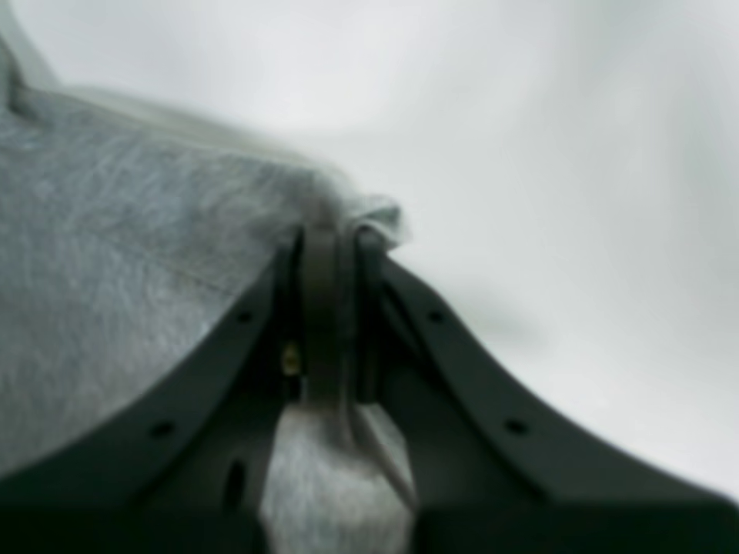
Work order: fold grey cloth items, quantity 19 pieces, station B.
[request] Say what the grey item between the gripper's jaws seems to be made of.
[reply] Soft woven or knitted fabric
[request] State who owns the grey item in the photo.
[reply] Can't tell from the photo
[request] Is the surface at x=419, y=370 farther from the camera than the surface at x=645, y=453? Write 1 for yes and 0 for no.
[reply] 0
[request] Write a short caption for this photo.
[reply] Black gripper pinching grey cloth
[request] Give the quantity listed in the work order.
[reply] The work order lists 19 pieces.
